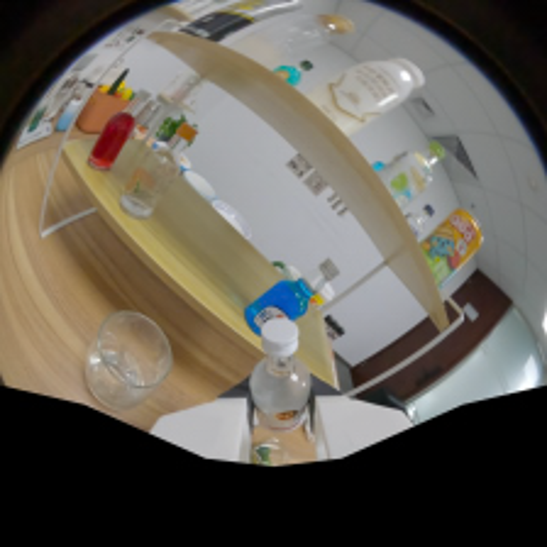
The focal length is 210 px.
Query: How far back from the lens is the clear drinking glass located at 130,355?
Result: 174 millimetres.
